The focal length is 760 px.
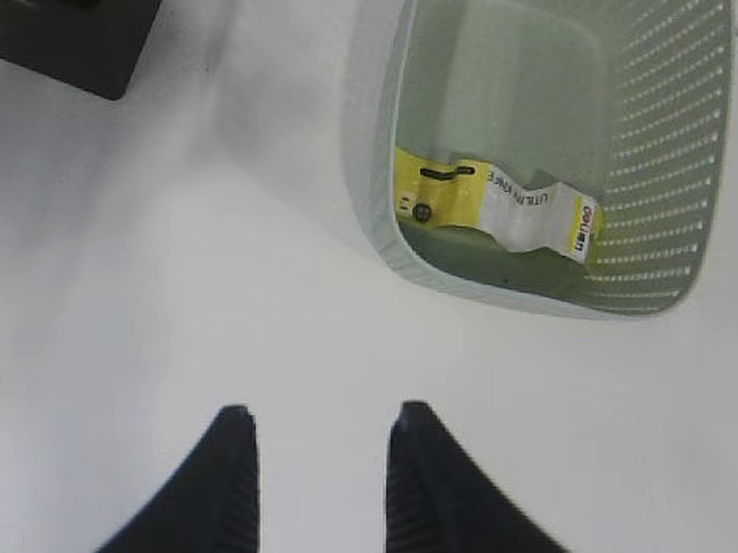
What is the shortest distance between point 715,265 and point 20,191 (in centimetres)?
38.8

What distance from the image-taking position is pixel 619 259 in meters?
0.411

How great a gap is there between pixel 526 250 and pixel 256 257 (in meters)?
0.145

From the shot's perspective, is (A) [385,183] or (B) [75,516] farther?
(B) [75,516]

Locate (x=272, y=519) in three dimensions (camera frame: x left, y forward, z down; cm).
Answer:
(4.9, 38.4, 12.3)

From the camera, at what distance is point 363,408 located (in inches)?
15.82

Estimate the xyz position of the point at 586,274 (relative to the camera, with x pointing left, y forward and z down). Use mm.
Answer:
(-119, 425, -1)

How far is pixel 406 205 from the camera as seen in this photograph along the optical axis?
1.382ft

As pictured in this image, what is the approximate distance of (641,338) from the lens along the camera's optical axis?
1.444 feet

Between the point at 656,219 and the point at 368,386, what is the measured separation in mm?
170

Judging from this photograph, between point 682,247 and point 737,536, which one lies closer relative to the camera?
point 682,247

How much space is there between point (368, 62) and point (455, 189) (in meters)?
0.091

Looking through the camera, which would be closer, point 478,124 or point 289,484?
point 289,484

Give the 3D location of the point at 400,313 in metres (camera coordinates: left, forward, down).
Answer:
(-0.017, 0.414, 0.020)

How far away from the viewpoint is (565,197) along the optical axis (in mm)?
416

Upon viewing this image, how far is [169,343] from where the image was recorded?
0.387 metres

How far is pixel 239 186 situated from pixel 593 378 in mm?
221

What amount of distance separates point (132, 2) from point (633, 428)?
34.1 cm

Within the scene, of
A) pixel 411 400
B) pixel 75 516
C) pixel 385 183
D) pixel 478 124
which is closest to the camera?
pixel 385 183

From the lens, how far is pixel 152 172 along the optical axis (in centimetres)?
39.8

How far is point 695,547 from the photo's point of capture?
0.428 meters

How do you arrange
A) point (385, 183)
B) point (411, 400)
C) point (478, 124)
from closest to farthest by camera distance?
point (385, 183) < point (411, 400) < point (478, 124)

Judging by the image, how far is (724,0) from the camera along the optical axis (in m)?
0.380
